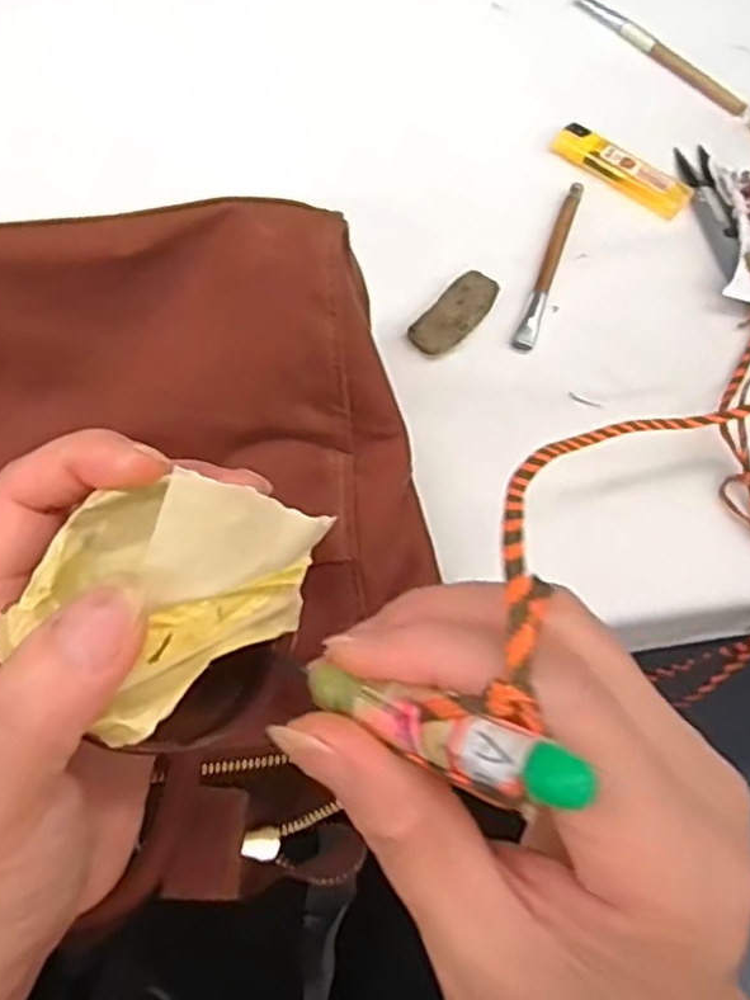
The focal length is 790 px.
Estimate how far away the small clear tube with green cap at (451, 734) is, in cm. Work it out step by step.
Edges: (306, 677), (594, 802)
Real size ≈ 5.8 cm
Size in pixels = √((594 − 306)² + (802 − 677)²) = 314 px
Distance = focal length × real size ÷ size in pixels = 790 × 5.8 ÷ 314 = 14.6 cm
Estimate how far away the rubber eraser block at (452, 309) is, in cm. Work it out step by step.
Edges: (490, 278), (418, 352)
Real size ≈ 5.1 cm
Size in pixels = √((490 − 418)² + (352 − 278)²) = 103 px
Distance = focal length × real size ÷ size in pixels = 790 × 5.1 ÷ 103 = 39.1 cm
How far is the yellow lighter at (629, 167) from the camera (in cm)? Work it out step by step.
Edges: (557, 132), (685, 208)
Real size ≈ 8.2 cm
Size in pixels = √((685 − 557)² + (208 − 132)²) = 149 px
Distance = focal length × real size ÷ size in pixels = 790 × 8.2 ÷ 149 = 43.5 cm
